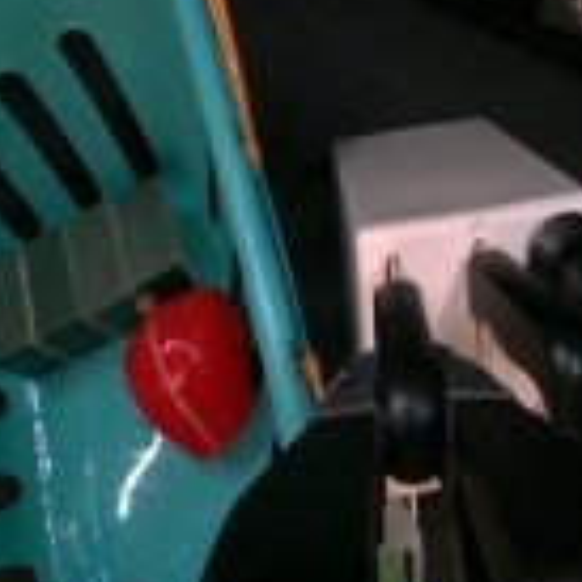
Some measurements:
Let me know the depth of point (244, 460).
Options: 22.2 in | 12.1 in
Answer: 12.1 in
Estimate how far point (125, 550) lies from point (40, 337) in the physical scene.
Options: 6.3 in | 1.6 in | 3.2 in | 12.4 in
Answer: 3.2 in
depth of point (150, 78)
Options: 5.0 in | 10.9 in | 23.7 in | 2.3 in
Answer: 10.9 in
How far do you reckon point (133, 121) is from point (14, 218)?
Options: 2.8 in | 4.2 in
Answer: 2.8 in
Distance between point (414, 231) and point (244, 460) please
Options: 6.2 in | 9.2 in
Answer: 6.2 in
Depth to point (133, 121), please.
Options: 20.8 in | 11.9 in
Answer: 11.9 in
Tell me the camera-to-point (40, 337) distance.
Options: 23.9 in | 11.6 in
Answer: 11.6 in
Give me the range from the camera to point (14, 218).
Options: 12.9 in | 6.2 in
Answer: 12.9 in
